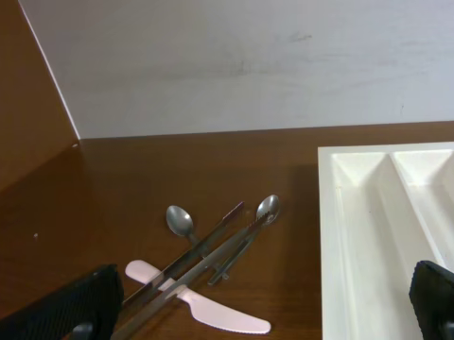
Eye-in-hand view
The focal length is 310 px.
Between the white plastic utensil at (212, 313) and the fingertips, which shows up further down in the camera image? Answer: The white plastic utensil at (212, 313)
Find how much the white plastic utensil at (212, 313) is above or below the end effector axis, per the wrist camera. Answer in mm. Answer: Down 162 millimetres
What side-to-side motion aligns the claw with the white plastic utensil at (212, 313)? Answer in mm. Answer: Left 50 millimetres
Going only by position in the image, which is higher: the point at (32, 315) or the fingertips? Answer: The fingertips
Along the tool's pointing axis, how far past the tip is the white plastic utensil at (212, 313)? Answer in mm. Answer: 118 millimetres
